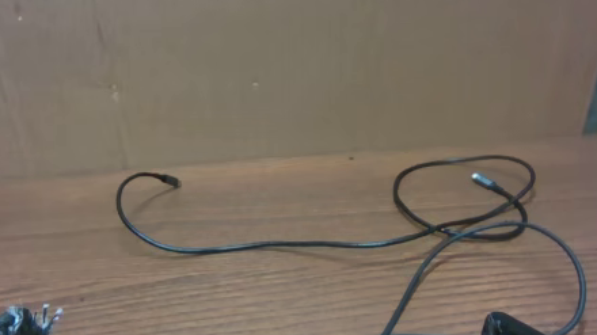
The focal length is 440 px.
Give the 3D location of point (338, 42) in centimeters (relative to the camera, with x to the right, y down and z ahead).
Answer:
(5.2, -16.5, 58.9)

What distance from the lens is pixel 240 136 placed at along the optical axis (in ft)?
2.06

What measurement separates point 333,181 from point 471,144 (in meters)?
0.24

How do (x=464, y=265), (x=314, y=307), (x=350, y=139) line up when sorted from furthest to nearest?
(x=350, y=139)
(x=464, y=265)
(x=314, y=307)

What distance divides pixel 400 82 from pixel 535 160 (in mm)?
204

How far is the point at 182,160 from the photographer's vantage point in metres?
0.63

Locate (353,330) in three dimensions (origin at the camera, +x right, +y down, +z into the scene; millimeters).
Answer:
(42, 125, 340)

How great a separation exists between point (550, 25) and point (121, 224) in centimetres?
60.6

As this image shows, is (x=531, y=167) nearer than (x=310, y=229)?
No

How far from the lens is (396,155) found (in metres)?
0.64

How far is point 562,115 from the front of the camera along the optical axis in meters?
0.66

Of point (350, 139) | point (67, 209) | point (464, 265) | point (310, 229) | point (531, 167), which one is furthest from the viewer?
point (350, 139)

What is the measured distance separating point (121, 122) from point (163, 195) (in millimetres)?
135

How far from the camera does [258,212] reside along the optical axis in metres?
0.50

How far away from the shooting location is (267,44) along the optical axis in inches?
22.86

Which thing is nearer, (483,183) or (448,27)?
(483,183)

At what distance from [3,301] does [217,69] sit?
0.36 metres

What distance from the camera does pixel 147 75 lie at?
58.1 cm

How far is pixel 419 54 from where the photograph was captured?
606mm

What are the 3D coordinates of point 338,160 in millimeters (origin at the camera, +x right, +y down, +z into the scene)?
(55, -10, 626)

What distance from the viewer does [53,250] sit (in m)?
0.45

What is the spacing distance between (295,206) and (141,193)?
0.20m

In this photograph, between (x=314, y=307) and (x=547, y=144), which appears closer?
(x=314, y=307)
